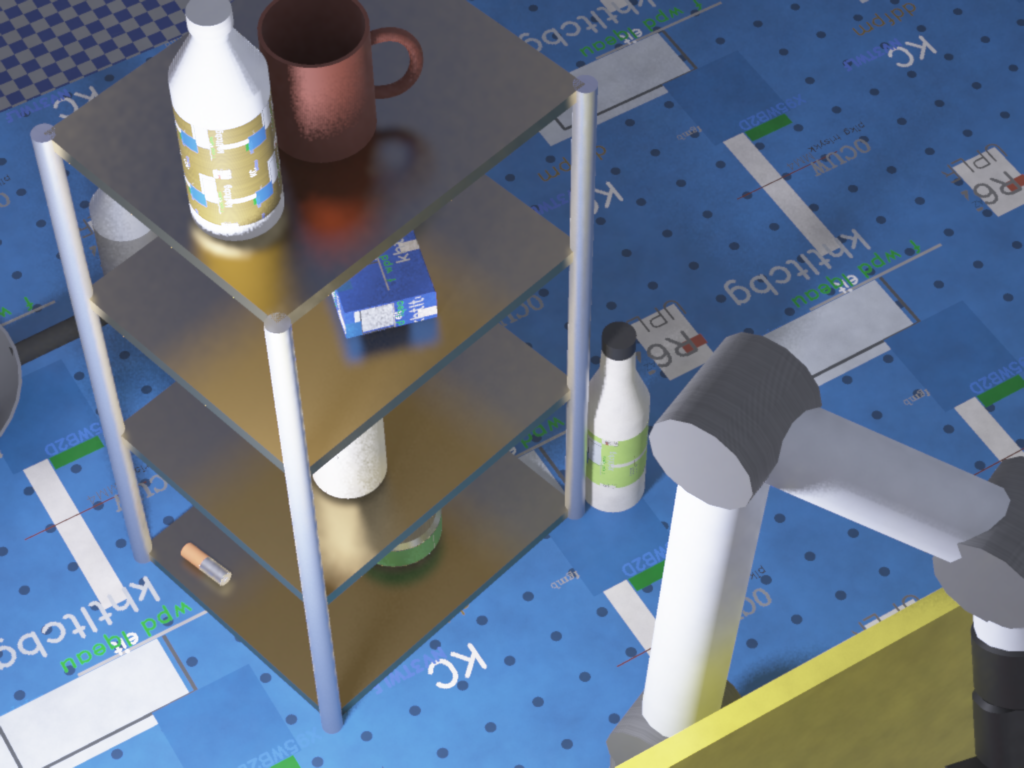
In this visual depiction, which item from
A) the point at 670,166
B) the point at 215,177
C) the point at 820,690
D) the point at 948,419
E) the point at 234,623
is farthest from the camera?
the point at 670,166

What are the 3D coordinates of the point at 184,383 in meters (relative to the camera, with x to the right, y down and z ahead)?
(-0.252, 0.000, 1.908)

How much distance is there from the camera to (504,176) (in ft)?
8.309

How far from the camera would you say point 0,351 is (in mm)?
2369

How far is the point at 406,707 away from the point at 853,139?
79.6cm

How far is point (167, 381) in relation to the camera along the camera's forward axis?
238.3cm

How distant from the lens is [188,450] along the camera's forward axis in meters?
2.092

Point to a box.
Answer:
[387,291]

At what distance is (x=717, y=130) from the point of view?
2.567 meters

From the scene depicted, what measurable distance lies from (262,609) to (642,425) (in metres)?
0.377

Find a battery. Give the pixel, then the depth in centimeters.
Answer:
(206,564), 222.9 centimeters

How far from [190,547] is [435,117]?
598 mm

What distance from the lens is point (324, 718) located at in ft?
7.013

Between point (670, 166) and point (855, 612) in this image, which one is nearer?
point (855, 612)

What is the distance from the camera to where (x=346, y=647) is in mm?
2194

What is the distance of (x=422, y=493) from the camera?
2.065 meters

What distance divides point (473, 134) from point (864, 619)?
2.203ft

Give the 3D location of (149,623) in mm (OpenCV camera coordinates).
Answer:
(-325, 215, 2224)

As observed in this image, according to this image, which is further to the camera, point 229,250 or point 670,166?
point 670,166
